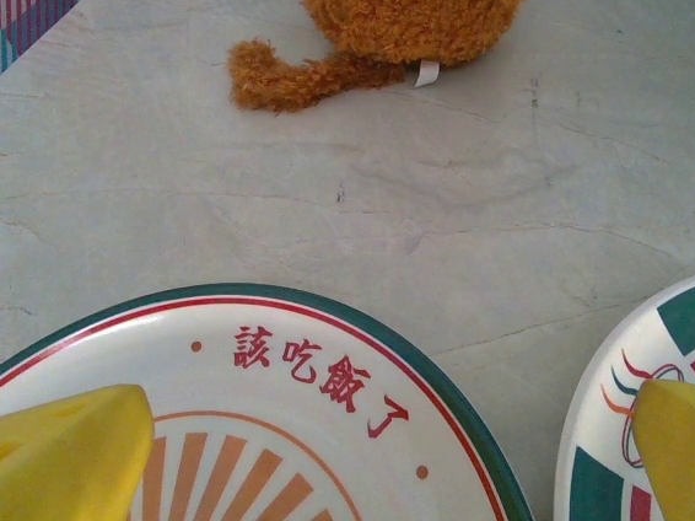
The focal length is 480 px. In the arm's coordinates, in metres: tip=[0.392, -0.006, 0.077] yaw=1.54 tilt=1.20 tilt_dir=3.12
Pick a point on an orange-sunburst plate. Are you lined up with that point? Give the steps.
Orange-sunburst plate: at (283, 423)
Going straight down, the gripper lands at: (392, 489)
Offset right in the picture ~ -0.034 m
Offset up in the picture ~ 0.019 m
Picture right, in the arm's axes = (cos(yaw), sin(yaw)) = (cos(1.54), sin(1.54)) = (0.031, 1.000)
Picture up, in the arm's axes = (-sin(yaw), cos(yaw)) = (-1.000, 0.031)
Move = offset right * picture right + offset up * picture up = -0.034 * (0.031, 1.000) + 0.019 * (-1.000, 0.031) = (-0.020, -0.033) m
New position = tip + move = (0.392, -0.006) + (-0.020, -0.033) = (0.372, -0.039) m
Length of the move = sqrt((-0.020)**2 + (-0.033)**2) = 0.039 m
Lined up (within 0.02 m)? 0.039 >= 0.02, so no
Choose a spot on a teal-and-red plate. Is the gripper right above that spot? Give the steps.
Teal-and-red plate: at (693, 355)
Going straight down, the gripper lands at: (392, 489)
Offset right in the picture ~ 0.093 m
Offset up in the picture ~ 0.034 m
Picture right, in the arm's axes = (cos(yaw), sin(yaw)) = (cos(1.54), sin(1.54)) = (0.031, 1.000)
Picture up, in the arm's axes = (-sin(yaw), cos(yaw)) = (-1.000, 0.031)
Move = offset right * picture right + offset up * picture up = 0.093 * (0.031, 1.000) + 0.034 * (-1.000, 0.031) = (-0.031, 0.094) m
New position = tip + move = (0.392, -0.006) + (-0.031, 0.094) = (0.361, 0.088) m
Length of the move = sqrt((-0.031)**2 + 0.094**2) = 0.099 m
Lined up (within 0.02 m)? 0.099 >= 0.02, so no
